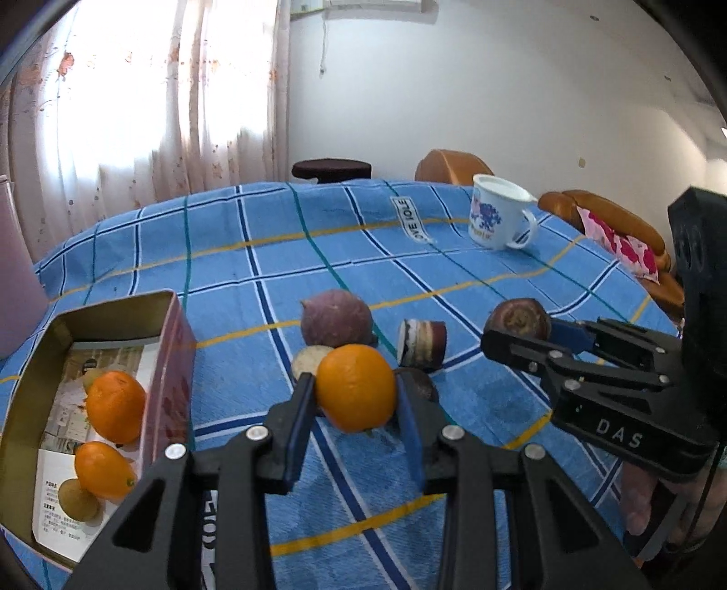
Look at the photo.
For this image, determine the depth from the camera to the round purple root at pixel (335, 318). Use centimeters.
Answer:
16.4
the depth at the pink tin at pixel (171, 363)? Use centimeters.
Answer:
13.4
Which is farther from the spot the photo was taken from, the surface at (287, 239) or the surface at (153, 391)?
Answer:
surface at (287, 239)
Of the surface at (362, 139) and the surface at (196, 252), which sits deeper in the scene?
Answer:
surface at (362, 139)
